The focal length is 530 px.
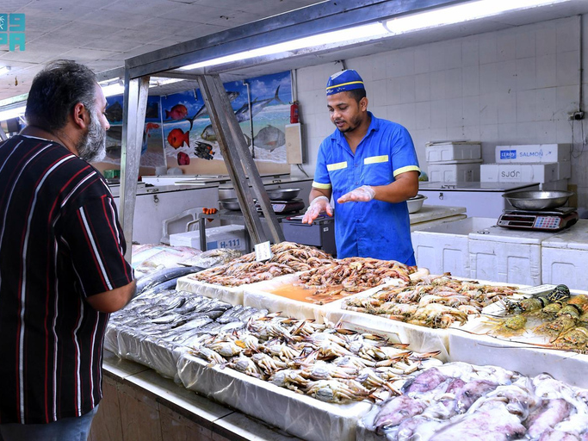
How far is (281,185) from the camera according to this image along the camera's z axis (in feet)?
26.3

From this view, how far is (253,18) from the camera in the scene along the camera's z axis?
312 inches

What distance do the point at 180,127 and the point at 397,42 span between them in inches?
314

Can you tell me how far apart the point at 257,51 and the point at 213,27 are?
20.5 ft

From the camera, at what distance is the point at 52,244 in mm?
1543

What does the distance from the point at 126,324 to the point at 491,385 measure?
1698 mm

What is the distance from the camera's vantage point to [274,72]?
12.3 meters

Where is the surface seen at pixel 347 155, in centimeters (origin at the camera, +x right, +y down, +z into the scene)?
(36, -44, 363)

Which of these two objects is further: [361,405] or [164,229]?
[164,229]

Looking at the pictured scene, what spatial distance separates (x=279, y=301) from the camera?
2567 mm

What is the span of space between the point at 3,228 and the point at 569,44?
8357 millimetres

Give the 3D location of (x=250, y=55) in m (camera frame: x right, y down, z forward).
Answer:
(-0.21, -0.80, 2.57)

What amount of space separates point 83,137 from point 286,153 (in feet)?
35.0

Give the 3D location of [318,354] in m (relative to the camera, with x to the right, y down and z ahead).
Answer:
(0.09, 0.49, 1.96)

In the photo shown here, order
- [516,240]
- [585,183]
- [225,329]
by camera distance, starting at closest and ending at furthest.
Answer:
[225,329] < [516,240] < [585,183]

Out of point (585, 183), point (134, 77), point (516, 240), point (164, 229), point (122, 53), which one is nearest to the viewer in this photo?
point (134, 77)

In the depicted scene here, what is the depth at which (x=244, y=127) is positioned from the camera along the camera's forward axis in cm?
1321

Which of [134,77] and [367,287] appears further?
[134,77]

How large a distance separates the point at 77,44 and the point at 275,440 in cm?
867

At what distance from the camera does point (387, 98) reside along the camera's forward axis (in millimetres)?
10342

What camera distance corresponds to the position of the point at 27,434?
161 centimetres

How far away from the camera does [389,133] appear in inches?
137

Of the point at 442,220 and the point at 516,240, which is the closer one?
the point at 516,240
